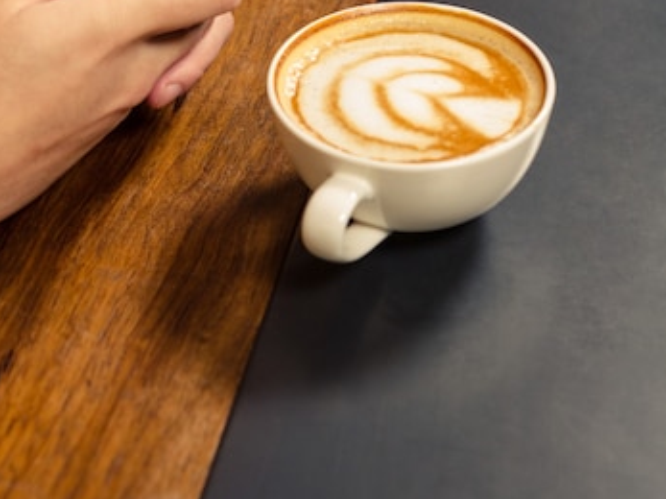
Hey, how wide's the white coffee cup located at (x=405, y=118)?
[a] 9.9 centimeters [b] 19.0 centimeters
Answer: a
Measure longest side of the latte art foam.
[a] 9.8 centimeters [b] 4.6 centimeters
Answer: a
